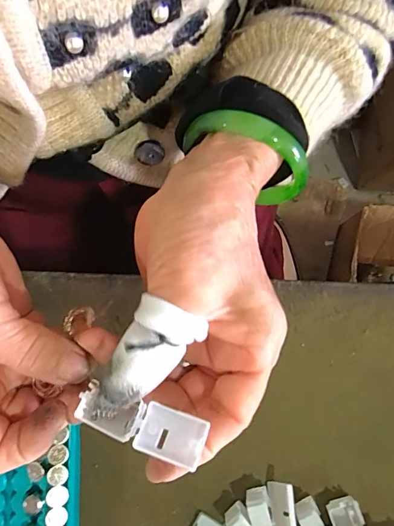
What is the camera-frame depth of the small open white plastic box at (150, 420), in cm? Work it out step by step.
Opposite edges: (79, 396), (203, 448)
Physical size across the view ≈ 5.7 cm
Apparent size = √((203 - 79)² + (448 - 396)²) = 134 px
Focal length ≈ 390 px
Depth = focal length · physical size / apparent size = 390 · 5.7 / 134 = 16.6 cm
